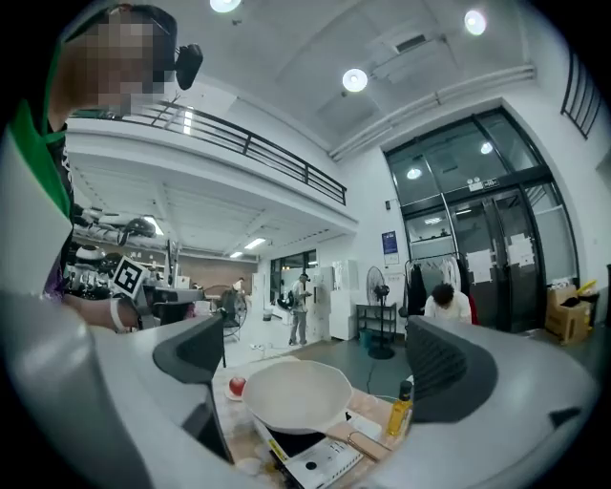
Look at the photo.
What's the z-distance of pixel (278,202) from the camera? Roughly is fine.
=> 86 in.
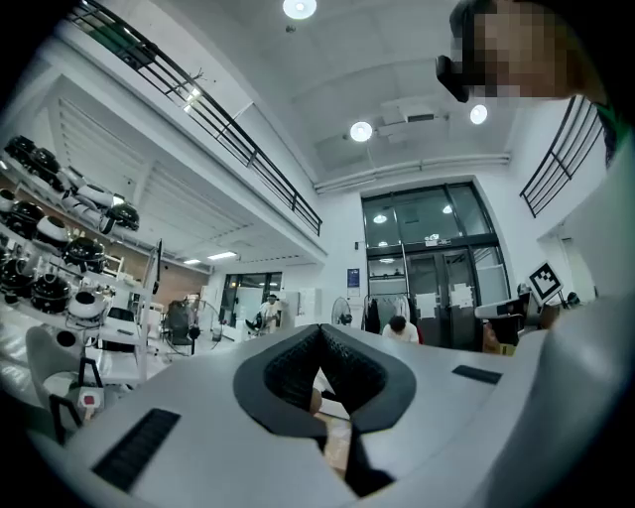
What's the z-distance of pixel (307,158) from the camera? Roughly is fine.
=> 173 in.
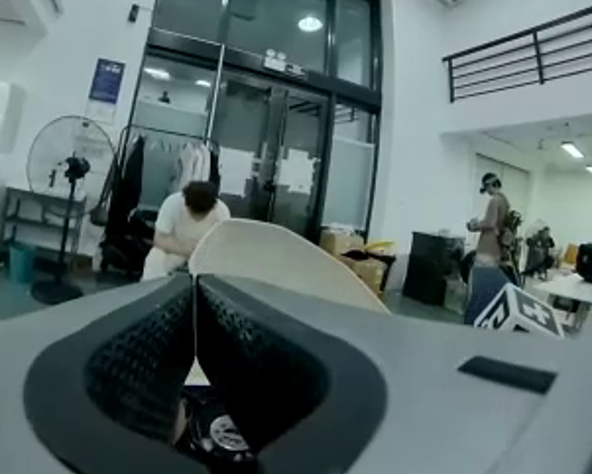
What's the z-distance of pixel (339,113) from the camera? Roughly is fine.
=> 181 in.
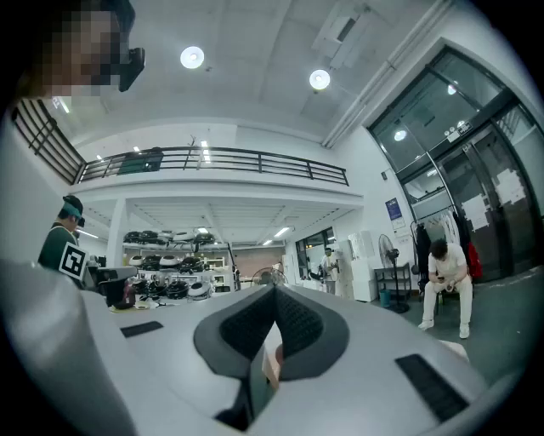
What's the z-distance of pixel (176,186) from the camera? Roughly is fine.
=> 77 in.
